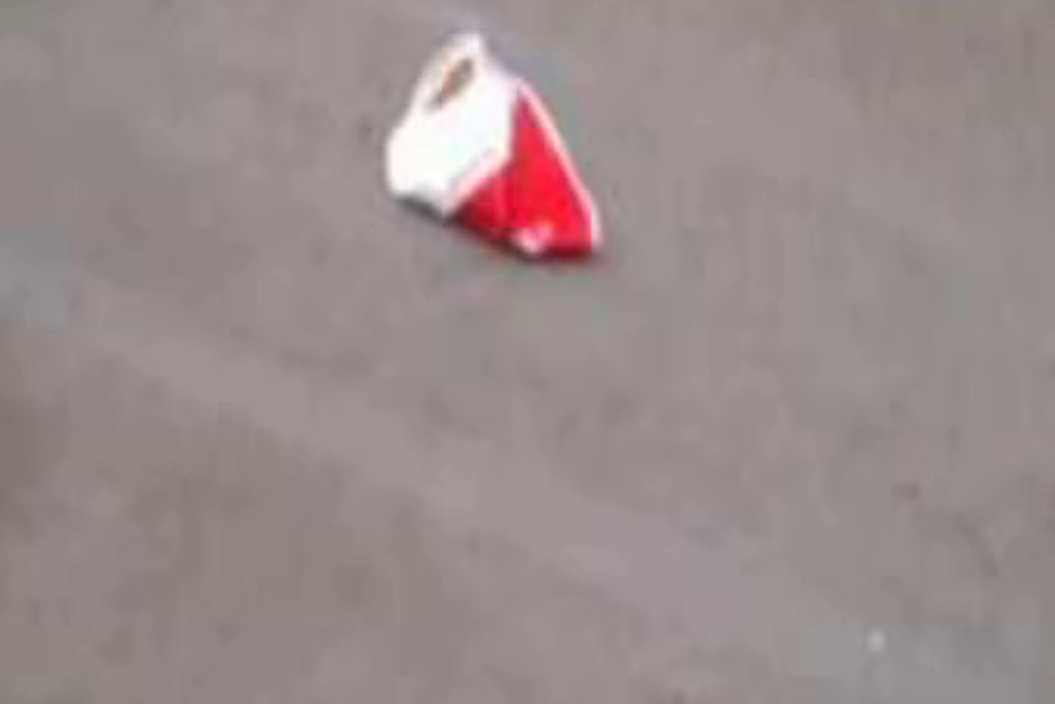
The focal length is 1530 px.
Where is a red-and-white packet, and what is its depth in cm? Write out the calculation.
Pixel: (474, 154)
Opposite edges: (409, 103), (584, 184)
Size in the image = sqrt((584 - 409)**2 + (184 - 103)**2) = 193 px
Real size ~ 11.8 cm
Distance from the camera = focal length * real size / size in the image = 1530 * 11.8 / 193 = 93.5 cm
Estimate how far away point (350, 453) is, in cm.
73.1
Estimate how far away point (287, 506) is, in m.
0.70
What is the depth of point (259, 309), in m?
0.82
